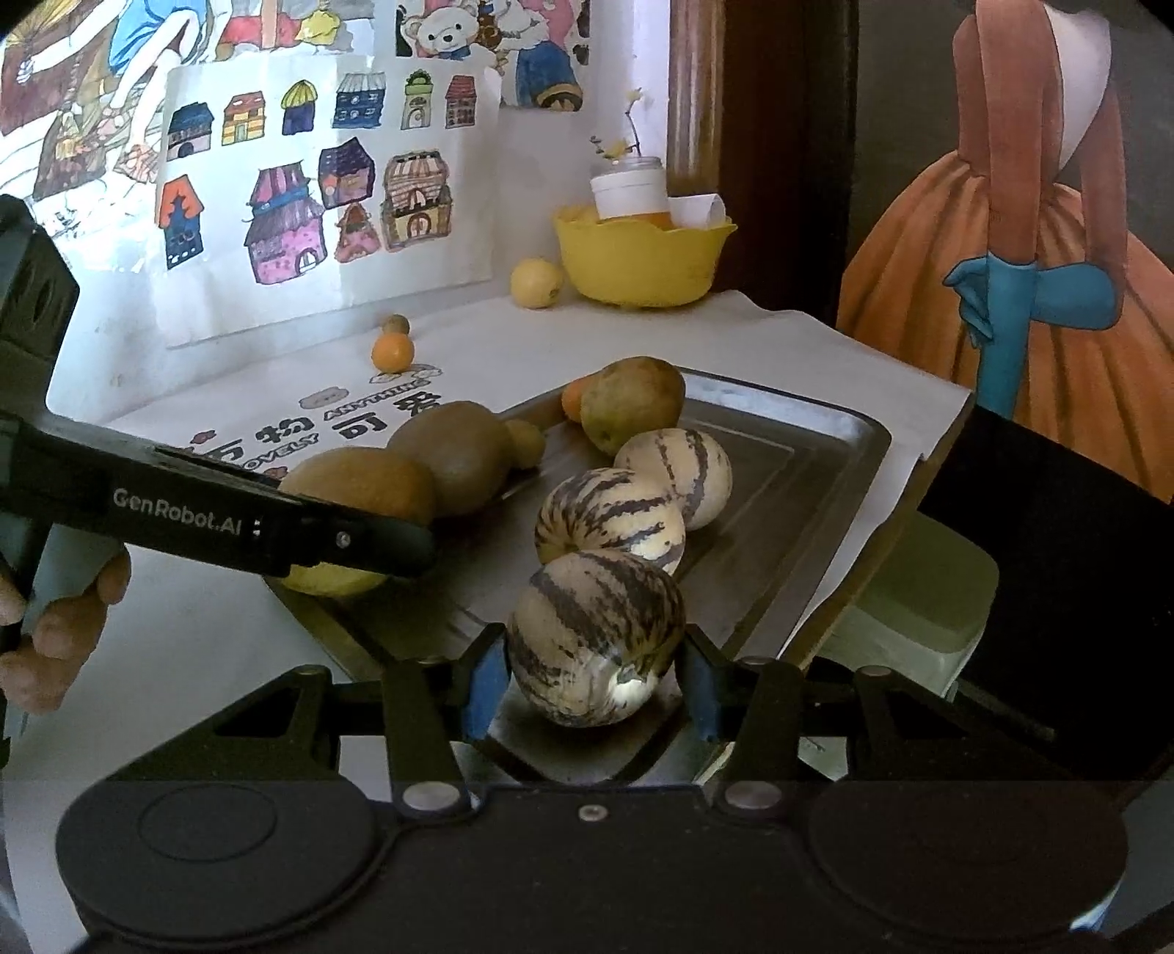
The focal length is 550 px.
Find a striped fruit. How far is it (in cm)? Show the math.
Pixel: (596, 624)
Opposite edges: (546, 716), (636, 558)
Apparent size = sqrt((636 - 546)^2 + (716 - 558)^2) = 182 px
Physical size: about 4.3 cm
Distance from the camera = focal length * physical size / apparent size = 550 * 4.3 / 182 = 13.0 cm
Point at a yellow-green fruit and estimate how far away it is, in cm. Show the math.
Pixel: (637, 395)
Opposite edges: (582, 426), (681, 375)
Apparent size = sqrt((681 - 582)^2 + (426 - 375)^2) = 111 px
Physical size: about 6.1 cm
Distance from the camera = focal length * physical size / apparent size = 550 * 6.1 / 111 = 30.2 cm
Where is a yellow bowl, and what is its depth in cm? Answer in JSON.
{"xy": [629, 263], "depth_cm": 51.0}
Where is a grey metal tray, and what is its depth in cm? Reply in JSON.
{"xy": [805, 459], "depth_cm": 29.7}
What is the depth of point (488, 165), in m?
0.51
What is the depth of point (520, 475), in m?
0.29
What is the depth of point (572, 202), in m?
0.61
